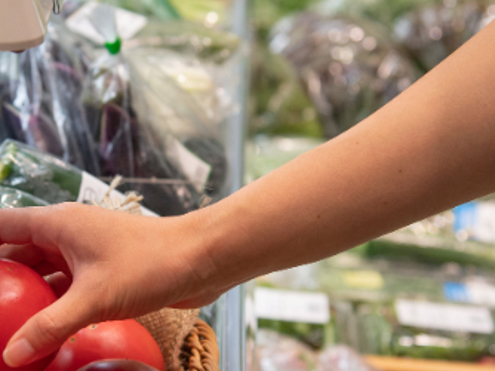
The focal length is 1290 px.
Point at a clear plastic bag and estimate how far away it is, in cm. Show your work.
Position in the image: (343, 67)
Edges: (273, 27), (394, 97)
Apparent size = √((394 − 273)² + (97 − 27)²) = 140 px
Physical size ≈ 15.6 cm
Depth = focal length × physical size / apparent size = 1290 × 15.6 / 140 = 143.7 cm
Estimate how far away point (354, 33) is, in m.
1.457
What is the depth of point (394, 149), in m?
0.662
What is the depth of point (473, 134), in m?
0.654
